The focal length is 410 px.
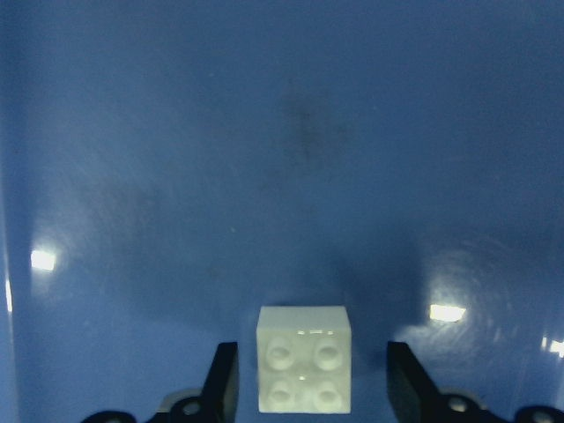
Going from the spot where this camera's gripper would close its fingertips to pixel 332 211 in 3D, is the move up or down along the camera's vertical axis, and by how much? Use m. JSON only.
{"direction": "up", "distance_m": 0.058}

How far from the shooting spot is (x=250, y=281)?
155 millimetres

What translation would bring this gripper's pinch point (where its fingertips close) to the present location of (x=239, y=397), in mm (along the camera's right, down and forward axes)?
(-31, 17, 5)

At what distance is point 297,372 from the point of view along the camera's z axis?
0.139 metres

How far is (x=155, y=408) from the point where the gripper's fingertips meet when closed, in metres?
0.070

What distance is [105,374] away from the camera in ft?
0.544

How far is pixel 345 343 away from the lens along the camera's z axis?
0.136m

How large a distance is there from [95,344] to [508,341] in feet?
0.526

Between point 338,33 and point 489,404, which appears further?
point 489,404

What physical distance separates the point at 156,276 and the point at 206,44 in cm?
8.6

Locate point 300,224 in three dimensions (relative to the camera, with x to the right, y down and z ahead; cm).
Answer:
(0.6, 0.4, 14.9)

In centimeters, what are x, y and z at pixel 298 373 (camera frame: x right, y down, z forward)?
(0.5, 5.4, 13.9)

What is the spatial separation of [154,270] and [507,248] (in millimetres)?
130

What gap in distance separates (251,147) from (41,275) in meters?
0.096

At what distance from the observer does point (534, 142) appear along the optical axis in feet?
0.456

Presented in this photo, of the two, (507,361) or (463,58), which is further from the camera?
(507,361)

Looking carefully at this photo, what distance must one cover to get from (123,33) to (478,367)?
177 mm

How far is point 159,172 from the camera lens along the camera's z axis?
0.148 metres

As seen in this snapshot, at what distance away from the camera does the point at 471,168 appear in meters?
0.142

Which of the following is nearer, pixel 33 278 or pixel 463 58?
pixel 463 58

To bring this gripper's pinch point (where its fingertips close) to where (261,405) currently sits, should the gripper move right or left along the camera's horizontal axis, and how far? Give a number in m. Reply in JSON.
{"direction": "left", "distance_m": 0.020}

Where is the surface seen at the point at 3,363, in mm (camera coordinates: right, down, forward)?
(-112, 60, 161)

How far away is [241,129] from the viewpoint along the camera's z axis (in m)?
0.143

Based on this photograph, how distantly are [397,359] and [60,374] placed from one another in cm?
13.4

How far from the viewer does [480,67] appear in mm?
135
